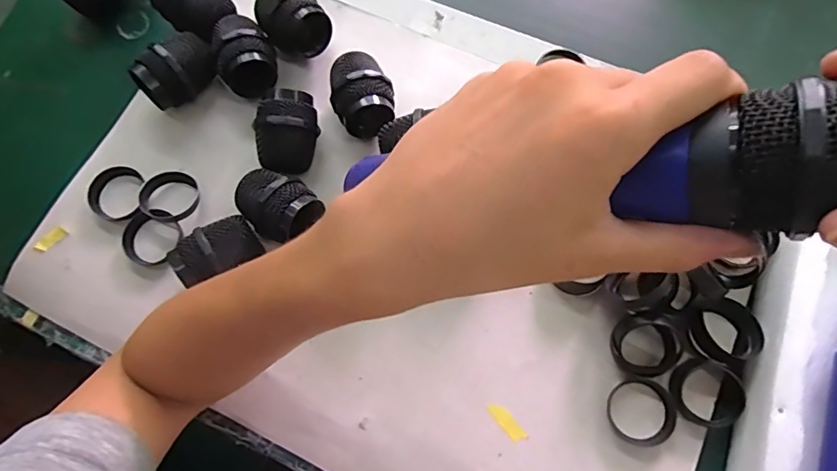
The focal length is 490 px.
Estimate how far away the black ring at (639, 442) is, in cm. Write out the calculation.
Edge pixels: (638, 376), (638, 446)
Actual size ≈ 4.8 cm
Size in pixels = 446 - 376 = 70 px
Distance = focal length * actual size / size in pixels = 490 * 4.8 / 70 = 33.6 cm
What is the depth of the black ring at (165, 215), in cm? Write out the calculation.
Edge pixels: (138, 195), (200, 195)
Actual size ≈ 4.9 cm
Size in pixels = 200 - 138 = 62 px
Distance = focal length * actual size / size in pixels = 490 * 4.9 / 62 = 38.7 cm
